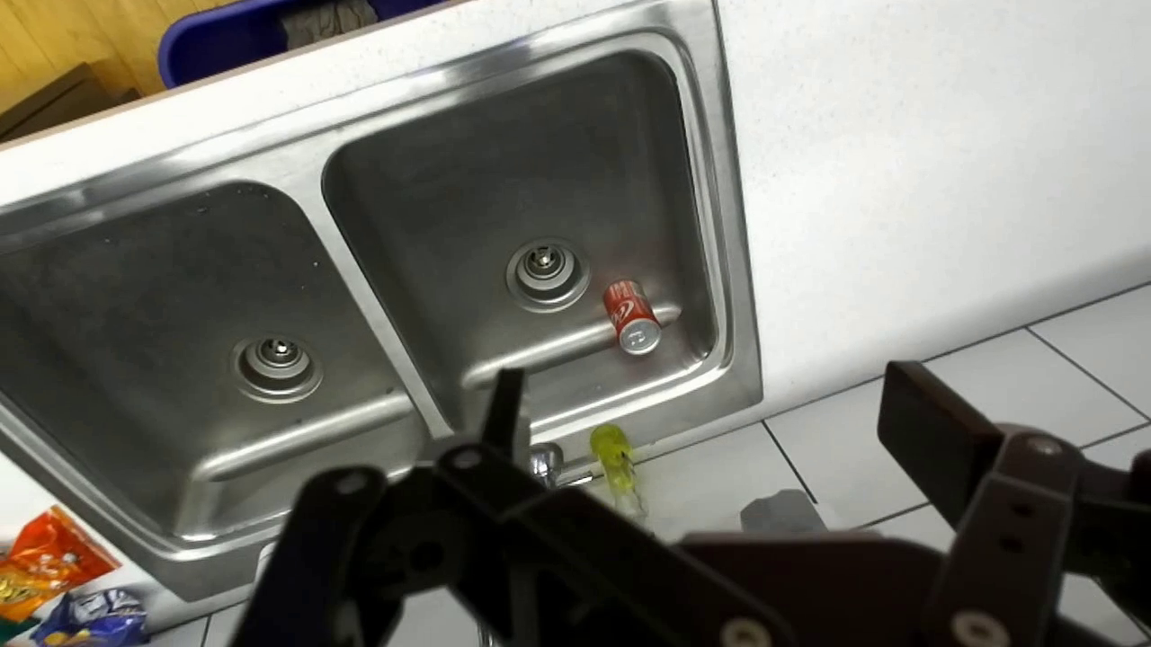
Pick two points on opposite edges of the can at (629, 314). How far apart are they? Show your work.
Actual size ≈ 10.7 cm
Endpoints: (614, 282), (647, 352)
Size in pixels = √((647 − 614)² + (352 − 282)²) = 77 px
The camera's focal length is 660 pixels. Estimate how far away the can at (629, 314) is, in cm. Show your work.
Distance = focal length × actual size ÷ size in pixels = 660 × 10.7 ÷ 77 = 91.7 cm
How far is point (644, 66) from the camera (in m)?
0.671
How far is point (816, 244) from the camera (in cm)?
78.1
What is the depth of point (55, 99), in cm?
103.2
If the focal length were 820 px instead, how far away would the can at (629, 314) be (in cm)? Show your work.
Distance = focal length × actual size ÷ size in pixels = 820 × 10.7 ÷ 77 = 113.9 cm
